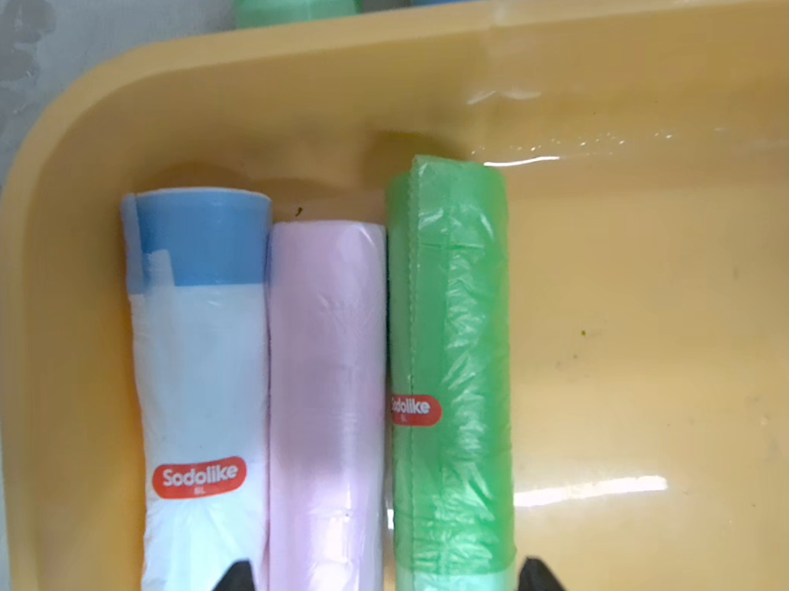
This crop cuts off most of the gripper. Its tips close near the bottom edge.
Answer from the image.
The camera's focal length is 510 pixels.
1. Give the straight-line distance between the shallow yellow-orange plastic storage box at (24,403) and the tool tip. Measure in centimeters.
The shallow yellow-orange plastic storage box at (24,403) is located 10.2 centimeters from the end effector's fingertips.
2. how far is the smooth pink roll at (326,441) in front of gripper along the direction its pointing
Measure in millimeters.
Counting only the direction the gripper points, the smooth pink roll at (326,441) is ahead of the jaw tips by 63 millimeters.
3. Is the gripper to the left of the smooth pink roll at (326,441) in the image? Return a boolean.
false
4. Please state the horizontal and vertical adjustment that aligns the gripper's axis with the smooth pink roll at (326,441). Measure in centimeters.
The alignment correction needed for the smooth pink roll at (326,441) in the tool frame is 2.0 centimeters to the left and 2.6 centimeters down.
